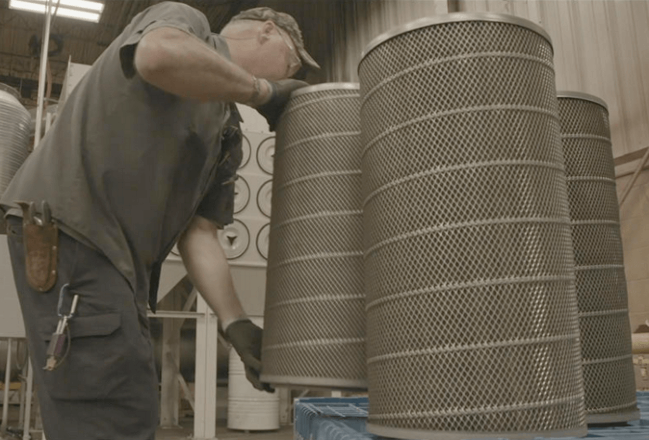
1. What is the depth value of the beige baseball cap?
2.14 m
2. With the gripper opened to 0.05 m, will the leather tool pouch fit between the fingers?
no
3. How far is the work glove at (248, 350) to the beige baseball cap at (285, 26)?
0.73 m
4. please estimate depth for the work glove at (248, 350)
2.09 m
